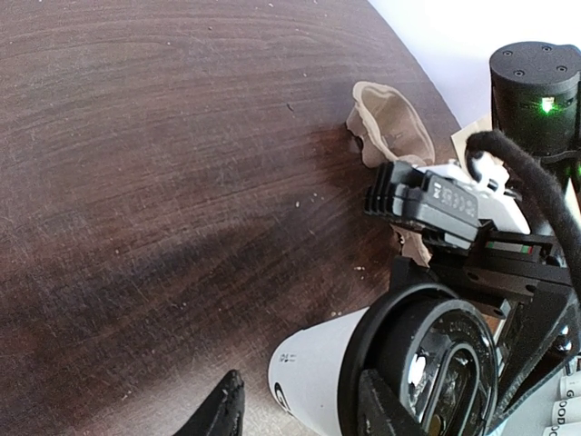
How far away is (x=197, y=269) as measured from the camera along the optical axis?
18.5 cm

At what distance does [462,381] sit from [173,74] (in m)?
0.287

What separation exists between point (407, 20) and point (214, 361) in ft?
2.335

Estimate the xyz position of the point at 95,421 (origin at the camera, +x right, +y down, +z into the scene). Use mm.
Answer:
(-114, 109, 121)

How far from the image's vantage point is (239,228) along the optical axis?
0.690 ft

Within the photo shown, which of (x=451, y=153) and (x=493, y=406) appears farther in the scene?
(x=451, y=153)

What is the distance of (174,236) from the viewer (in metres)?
0.185

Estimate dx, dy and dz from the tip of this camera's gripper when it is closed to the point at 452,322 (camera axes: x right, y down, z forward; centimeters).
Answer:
(6.1, -1.5, 1.6)

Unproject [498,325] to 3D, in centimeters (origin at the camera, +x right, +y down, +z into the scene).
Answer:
(29.1, 14.4, 36.4)

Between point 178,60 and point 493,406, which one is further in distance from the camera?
point 178,60

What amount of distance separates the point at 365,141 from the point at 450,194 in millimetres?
202

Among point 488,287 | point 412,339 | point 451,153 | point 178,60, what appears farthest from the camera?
point 451,153

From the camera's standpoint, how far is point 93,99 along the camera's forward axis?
7.03 inches

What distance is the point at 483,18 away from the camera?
1.409 feet

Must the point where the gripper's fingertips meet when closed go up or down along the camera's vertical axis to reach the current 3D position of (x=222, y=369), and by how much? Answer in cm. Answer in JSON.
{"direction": "down", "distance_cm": 3.5}

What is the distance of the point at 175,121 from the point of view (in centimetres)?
21.0

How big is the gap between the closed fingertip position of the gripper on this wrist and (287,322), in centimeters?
11.4

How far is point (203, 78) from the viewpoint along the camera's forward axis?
0.237 m

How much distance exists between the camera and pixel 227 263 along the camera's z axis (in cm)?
19.8

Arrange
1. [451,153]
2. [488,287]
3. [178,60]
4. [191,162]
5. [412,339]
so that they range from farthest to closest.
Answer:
1. [451,153]
2. [178,60]
3. [191,162]
4. [488,287]
5. [412,339]

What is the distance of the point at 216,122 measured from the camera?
22.9 centimetres

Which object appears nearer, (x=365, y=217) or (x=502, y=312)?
(x=502, y=312)

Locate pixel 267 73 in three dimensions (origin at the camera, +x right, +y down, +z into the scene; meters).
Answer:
(-0.031, -0.154, 0.279)

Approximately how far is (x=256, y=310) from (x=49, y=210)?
15.0 centimetres

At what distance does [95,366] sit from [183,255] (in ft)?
0.290

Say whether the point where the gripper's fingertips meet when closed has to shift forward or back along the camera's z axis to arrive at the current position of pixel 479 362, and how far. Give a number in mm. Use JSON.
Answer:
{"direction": "forward", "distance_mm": 19}

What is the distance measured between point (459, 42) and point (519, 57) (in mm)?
491
